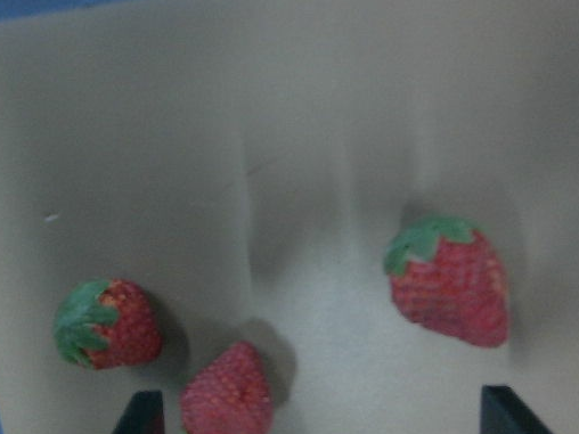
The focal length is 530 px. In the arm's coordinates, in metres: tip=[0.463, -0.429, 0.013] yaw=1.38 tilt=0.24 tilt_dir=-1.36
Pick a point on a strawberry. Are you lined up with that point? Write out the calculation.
Strawberry: at (445, 271)
Where the gripper would land: (329, 366)
Offset right in the image ≈ 0.034 m
Offset up in the image ≈ 0.045 m
Image right, in the arm's axes = (cos(yaw), sin(yaw)) = (cos(1.38), sin(1.38)) = (0.190, 0.982)
Image up, in the arm's axes = (-sin(yaw), cos(yaw)) = (-0.982, 0.190)
Move = offset right · image right + offset up · image up = 0.034 · (0.190, 0.982) + 0.045 · (-0.982, 0.190) = (-0.038, 0.042) m
Target = tip + move = (0.463, -0.429) + (-0.038, 0.042) = (0.425, -0.387) m
Length of the move = √((-0.038)² + 0.042²) = 0.057 m
Lined up (within 0.02 m)? 0.057 ≥ 0.02, so no
